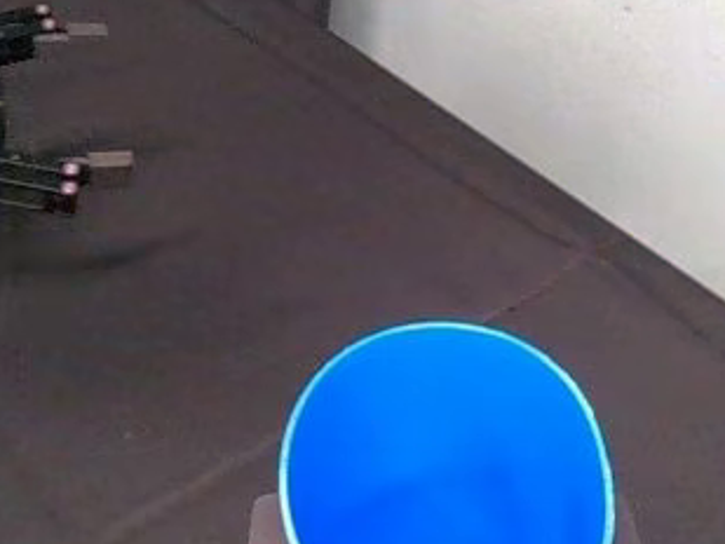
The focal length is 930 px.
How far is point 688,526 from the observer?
391mm

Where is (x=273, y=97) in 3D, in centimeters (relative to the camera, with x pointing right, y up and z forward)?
(-6.1, 11.9, 62.9)

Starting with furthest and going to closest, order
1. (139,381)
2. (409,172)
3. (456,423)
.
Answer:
1. (409,172)
2. (139,381)
3. (456,423)

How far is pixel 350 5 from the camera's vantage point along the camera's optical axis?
114.0cm

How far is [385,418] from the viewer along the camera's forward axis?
185mm

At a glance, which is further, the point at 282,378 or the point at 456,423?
the point at 282,378

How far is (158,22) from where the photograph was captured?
700 millimetres

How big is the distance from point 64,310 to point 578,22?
584mm

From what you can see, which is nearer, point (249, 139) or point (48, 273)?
point (48, 273)

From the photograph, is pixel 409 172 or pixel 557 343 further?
pixel 409 172

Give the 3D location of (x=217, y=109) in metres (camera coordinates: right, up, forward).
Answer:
(-0.096, 0.108, 0.613)

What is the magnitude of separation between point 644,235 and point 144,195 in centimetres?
52.4

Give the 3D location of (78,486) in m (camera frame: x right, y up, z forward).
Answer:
(-0.117, -0.089, 0.385)

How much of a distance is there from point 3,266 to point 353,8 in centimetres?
75.3

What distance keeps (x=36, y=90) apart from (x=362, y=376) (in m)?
0.51

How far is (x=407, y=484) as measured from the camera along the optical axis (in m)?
0.20

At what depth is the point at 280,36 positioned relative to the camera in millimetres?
699

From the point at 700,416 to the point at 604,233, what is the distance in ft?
0.46

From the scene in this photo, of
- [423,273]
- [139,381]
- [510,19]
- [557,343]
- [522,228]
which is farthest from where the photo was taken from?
[510,19]

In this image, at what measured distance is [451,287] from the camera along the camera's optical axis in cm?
49.6

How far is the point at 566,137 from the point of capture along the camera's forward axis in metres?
0.92

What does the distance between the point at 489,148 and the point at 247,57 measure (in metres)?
0.20

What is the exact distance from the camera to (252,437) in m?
0.41
